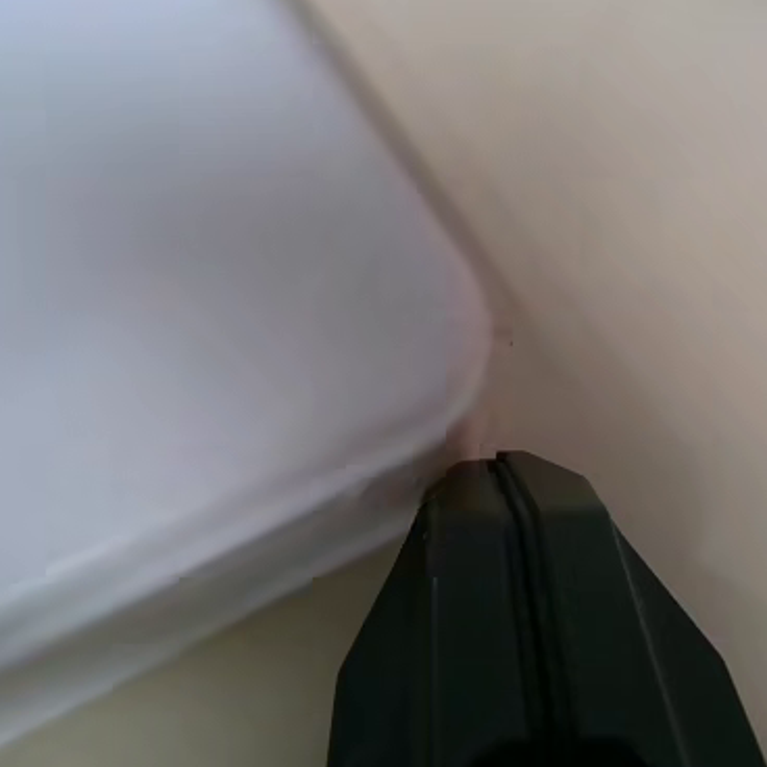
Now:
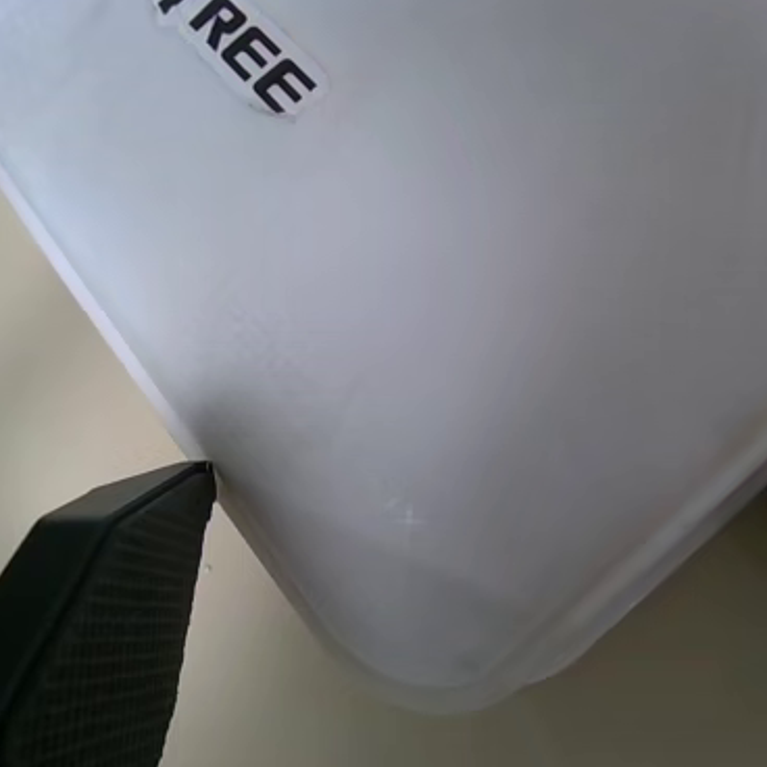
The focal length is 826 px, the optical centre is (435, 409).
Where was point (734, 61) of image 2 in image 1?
[347, 251]
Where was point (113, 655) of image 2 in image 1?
on the gripper
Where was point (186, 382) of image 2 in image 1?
out of view
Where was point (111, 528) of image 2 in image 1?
on the gripper
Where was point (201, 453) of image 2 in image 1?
out of view
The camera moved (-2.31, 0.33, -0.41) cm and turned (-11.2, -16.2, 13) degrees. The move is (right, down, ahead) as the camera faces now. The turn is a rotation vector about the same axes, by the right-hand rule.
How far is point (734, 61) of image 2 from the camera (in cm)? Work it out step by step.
Match in image 1: (347, 251)
Lens distortion: small
Corrected for the turn = (347, 251) rotated by (11.2, 16.2, -13) degrees = (528, 73)
Disparity in x = 528 - 734 = -206 px
Pixels from centre = 528 - 435 = 93 px
Depth = (focal length * move right - pixels from centre * move ahead) / disparity = (826 * (-2.31) - 93 * (-0.41)) / (-206) = (-1908.06 - (-38.13)) / (-206) = -1869.93 / (-206) = 9.1 cm
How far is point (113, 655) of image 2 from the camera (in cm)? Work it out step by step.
Match in image 1: it moves with the camera, so can't triangulate
Depth by eye ≈ 7.1 cm
